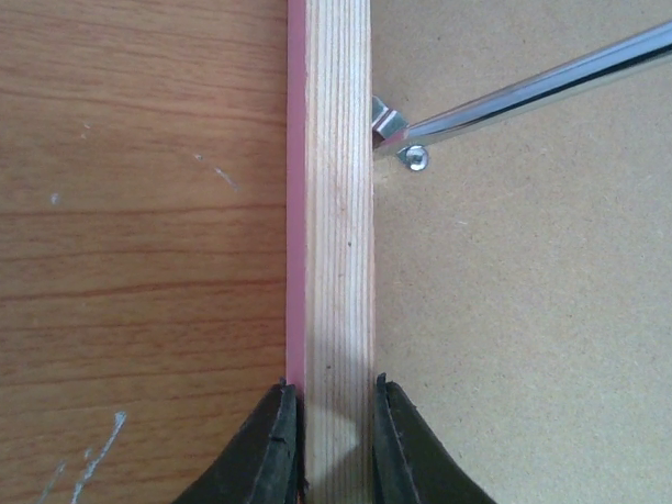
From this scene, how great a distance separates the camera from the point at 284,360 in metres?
0.10

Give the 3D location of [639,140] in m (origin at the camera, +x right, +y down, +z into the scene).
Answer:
(0.100, -0.037, 0.142)

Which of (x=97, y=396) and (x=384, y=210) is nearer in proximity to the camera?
(x=97, y=396)

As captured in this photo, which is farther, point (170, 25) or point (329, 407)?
point (170, 25)

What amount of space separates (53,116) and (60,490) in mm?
80

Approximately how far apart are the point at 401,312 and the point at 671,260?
0.10m

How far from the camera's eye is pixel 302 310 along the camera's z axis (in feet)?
0.27

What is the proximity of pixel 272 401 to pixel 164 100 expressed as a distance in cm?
7.3

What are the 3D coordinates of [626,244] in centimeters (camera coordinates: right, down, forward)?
(9.2, -0.2, 13.7)

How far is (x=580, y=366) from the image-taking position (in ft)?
0.42

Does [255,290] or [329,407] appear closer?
[329,407]

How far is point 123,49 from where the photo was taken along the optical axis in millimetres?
98

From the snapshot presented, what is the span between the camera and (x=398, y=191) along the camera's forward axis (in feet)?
0.37

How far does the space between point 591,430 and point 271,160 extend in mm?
121

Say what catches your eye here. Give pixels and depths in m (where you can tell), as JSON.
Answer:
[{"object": "screw", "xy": [416, 157], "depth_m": 0.115}, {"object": "small metal clip", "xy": [388, 123], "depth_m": 0.107}, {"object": "steel shaft", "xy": [539, 93]}]

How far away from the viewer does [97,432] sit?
3.56 inches

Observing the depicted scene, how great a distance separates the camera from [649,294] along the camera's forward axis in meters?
0.14

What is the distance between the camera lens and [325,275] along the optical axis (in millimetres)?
83
